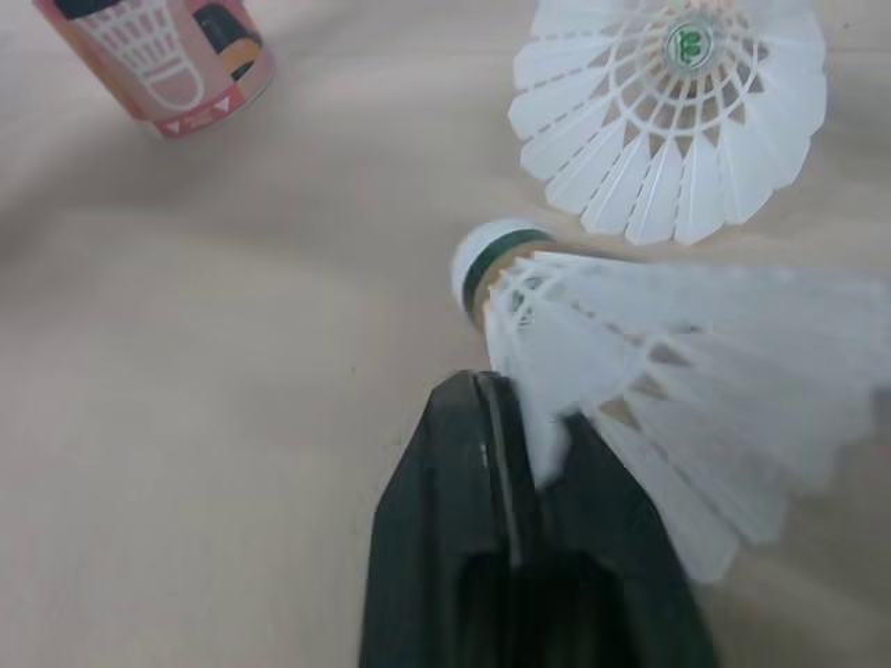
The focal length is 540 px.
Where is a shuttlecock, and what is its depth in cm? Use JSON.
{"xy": [663, 112], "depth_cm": 13.8}
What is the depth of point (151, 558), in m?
0.128
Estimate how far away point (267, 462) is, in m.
0.132
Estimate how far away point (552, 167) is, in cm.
15.1
